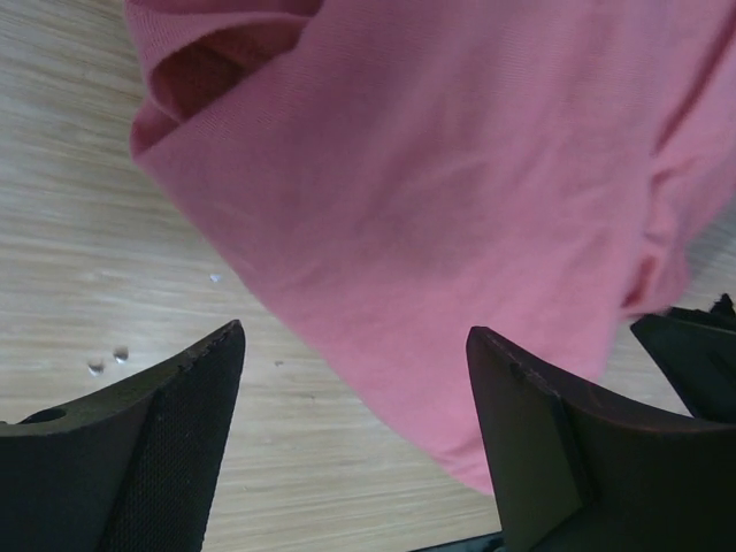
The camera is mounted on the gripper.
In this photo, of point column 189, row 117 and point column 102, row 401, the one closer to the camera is point column 102, row 401.
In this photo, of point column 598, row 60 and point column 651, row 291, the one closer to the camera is point column 598, row 60.
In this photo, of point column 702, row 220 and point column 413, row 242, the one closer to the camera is point column 413, row 242.
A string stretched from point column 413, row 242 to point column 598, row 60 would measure 9 cm.
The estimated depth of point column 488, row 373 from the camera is 13 cm.
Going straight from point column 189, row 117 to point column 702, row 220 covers 26 cm.
